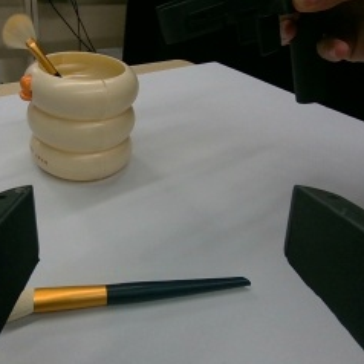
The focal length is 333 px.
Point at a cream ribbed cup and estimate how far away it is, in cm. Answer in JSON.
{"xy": [80, 127], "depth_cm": 28.1}
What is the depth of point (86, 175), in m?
0.309
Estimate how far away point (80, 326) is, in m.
0.203
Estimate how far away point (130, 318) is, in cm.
21.1
